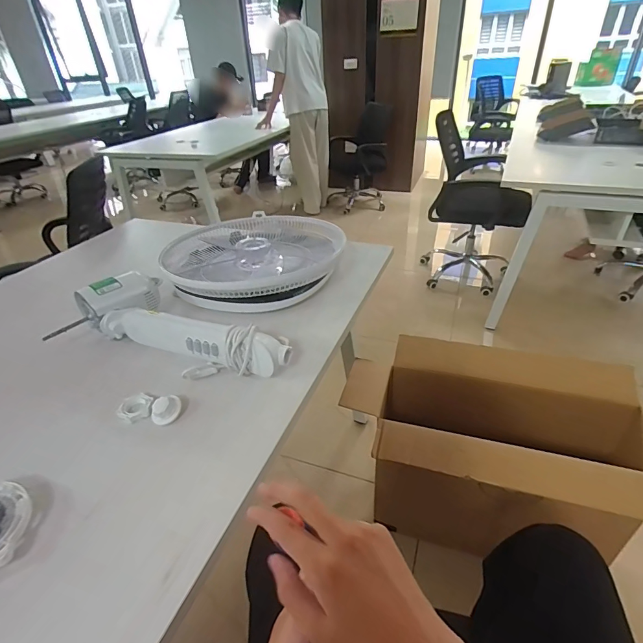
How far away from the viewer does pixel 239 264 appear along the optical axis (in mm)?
992

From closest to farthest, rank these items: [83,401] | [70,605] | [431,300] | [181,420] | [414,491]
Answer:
[70,605] → [181,420] → [83,401] → [414,491] → [431,300]

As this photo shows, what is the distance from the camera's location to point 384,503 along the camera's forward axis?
3.888 feet

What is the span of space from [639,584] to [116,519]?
57.04 inches

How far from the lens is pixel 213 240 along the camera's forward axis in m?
1.132

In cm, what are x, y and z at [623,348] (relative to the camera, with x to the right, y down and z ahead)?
(160.9, 14.3, 206.4)

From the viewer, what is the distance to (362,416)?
162.8 cm

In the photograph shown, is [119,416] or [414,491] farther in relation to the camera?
[414,491]

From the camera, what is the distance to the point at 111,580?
1.479 ft

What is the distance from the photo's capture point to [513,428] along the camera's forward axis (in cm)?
113.0

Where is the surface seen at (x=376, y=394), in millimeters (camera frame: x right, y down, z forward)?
(154, 203, 1077)

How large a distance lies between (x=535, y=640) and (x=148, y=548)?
0.531 metres

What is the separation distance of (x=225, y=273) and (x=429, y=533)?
0.971 metres

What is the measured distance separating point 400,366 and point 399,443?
29.9 centimetres

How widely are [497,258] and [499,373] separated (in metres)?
1.800

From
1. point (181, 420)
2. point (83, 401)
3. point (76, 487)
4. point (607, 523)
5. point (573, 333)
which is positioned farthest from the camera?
point (573, 333)

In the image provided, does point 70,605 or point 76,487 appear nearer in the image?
point 70,605

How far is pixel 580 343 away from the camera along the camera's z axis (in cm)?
215.3

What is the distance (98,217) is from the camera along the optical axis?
1.797 meters

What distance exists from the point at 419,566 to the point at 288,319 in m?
0.882

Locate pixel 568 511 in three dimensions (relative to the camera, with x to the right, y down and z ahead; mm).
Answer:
(634, 486, 992)

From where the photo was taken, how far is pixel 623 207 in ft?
5.644

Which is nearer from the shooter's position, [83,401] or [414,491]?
[83,401]
